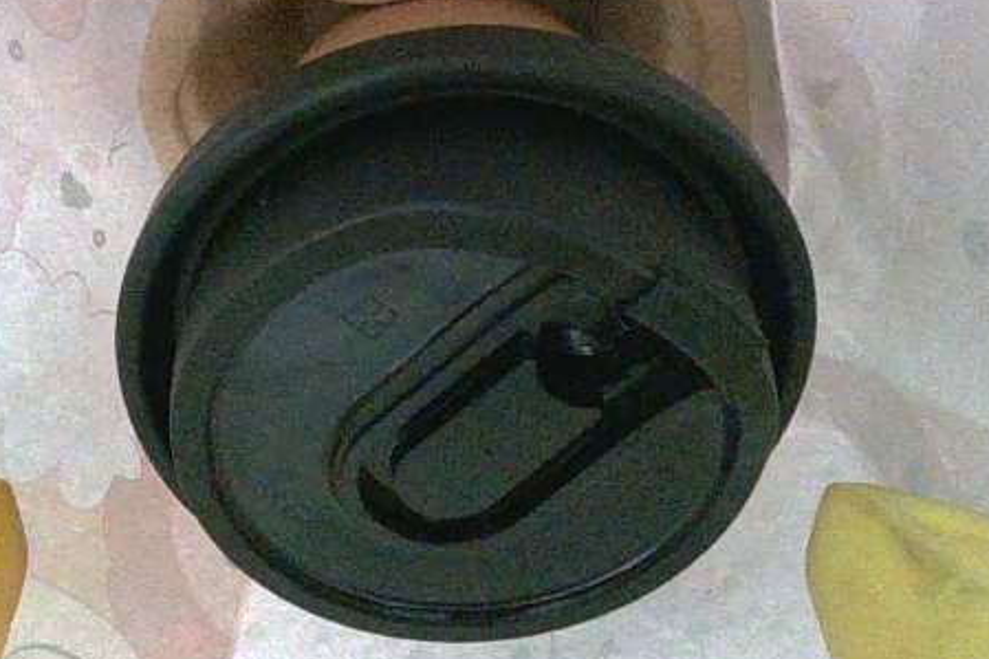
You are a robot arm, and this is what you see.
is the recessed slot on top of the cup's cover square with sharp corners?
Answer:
No, the recessed slot is elongated with rounded ends.
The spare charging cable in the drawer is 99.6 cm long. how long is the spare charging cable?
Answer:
The spare charging cable is 99.6 cm long.
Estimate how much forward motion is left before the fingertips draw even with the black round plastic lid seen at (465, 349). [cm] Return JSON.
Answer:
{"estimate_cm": 1.0}
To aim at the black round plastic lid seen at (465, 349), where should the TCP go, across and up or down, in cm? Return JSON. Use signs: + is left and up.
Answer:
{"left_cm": -0.5, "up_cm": 1.6}
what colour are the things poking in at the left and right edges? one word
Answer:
Yellow
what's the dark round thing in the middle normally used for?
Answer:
It covers a drink cup to help prevent spills while letting someone sip.
